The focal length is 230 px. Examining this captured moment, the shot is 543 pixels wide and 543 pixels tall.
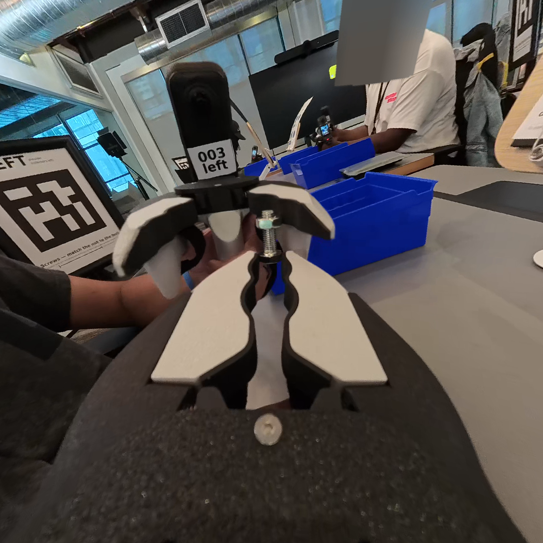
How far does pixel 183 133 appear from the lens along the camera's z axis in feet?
0.613

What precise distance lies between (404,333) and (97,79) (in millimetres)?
5610

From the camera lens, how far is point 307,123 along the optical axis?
351.4 cm

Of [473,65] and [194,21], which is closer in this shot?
[473,65]

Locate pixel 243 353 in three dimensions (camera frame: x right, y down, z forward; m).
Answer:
(-0.009, 0.025, 0.070)

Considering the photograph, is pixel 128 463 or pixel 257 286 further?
pixel 257 286

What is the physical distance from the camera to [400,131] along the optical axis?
1.011 meters

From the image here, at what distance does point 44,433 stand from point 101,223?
505mm

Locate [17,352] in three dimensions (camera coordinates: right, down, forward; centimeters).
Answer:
(-29.0, 9.2, 26.0)

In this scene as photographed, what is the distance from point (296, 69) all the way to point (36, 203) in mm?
3900

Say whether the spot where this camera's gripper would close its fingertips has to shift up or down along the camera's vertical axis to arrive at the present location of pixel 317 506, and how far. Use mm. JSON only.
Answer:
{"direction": "down", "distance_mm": 50}

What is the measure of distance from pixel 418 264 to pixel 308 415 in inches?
14.30

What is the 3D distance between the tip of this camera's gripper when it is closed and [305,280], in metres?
0.047

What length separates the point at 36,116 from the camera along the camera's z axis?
11.983 ft

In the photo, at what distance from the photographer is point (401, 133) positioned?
101.6cm

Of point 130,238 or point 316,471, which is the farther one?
point 130,238

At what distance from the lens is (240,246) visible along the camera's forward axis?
0.200 m

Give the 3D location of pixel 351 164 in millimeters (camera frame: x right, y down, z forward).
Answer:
(314, -419, 895)

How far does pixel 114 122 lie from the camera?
4178 millimetres

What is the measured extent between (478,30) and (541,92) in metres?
1.964

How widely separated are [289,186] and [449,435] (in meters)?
0.155

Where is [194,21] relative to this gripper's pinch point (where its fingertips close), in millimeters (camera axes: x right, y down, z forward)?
(-1076, -3490, 3040)

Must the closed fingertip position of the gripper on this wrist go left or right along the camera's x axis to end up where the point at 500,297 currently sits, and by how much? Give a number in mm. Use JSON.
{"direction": "right", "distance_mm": 251}

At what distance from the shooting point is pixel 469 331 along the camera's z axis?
22.8 centimetres

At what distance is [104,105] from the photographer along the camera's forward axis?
150.68 inches

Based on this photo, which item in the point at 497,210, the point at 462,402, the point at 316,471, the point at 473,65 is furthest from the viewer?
the point at 473,65

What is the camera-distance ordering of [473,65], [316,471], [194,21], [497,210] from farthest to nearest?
[194,21], [473,65], [497,210], [316,471]
